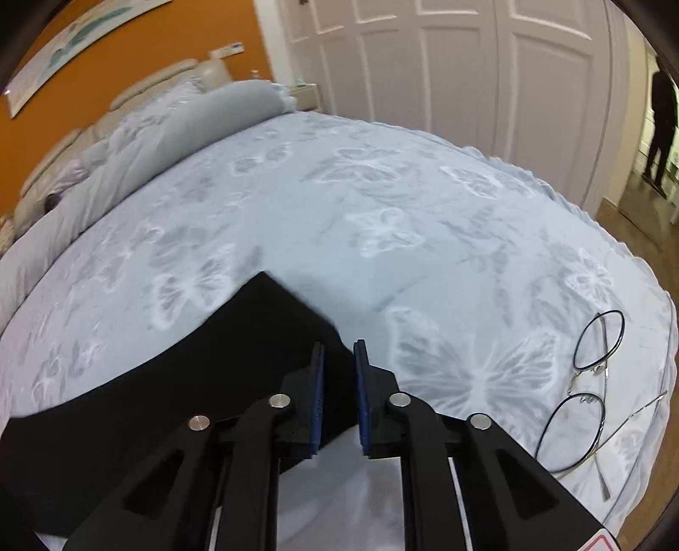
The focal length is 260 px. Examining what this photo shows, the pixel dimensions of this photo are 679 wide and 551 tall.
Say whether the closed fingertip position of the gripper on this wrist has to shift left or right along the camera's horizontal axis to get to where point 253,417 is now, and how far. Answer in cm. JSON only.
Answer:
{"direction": "left", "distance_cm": 2.7}

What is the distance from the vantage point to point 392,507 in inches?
3.91

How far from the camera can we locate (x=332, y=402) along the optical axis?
0.138 meters

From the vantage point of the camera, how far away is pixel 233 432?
0.061 meters

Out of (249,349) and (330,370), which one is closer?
(330,370)

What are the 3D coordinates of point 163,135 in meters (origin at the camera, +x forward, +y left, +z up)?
(0.527, 0.505, 0.425)

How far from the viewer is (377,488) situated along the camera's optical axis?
0.356 ft

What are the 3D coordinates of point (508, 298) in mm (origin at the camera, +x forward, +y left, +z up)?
(167, -124, -10)

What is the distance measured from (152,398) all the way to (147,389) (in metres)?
0.012

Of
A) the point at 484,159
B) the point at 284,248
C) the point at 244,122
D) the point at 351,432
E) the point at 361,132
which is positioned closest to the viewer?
the point at 351,432

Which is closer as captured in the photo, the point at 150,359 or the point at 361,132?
the point at 150,359

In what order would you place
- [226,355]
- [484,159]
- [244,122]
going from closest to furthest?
[226,355] < [484,159] < [244,122]

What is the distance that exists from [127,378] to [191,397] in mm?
86

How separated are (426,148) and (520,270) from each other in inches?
10.14

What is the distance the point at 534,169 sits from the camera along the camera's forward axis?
696mm

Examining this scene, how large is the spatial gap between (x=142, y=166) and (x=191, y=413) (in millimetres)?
737

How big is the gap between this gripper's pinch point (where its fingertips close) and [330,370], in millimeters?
23

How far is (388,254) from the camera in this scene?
0.700ft

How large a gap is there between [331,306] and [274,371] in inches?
2.46

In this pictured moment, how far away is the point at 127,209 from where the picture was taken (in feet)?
1.543

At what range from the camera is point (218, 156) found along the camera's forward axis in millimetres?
509

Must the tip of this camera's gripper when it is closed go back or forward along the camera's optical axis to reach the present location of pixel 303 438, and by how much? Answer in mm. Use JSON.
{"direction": "back", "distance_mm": 66}

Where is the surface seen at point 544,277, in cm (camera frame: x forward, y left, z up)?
(17.0, -16.8, 0.6)

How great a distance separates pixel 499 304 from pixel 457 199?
134 millimetres

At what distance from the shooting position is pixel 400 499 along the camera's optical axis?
0.335 ft

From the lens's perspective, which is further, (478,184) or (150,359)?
(478,184)

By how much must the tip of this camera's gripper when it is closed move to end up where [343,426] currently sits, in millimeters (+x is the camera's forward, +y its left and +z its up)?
(4, 0, -43)
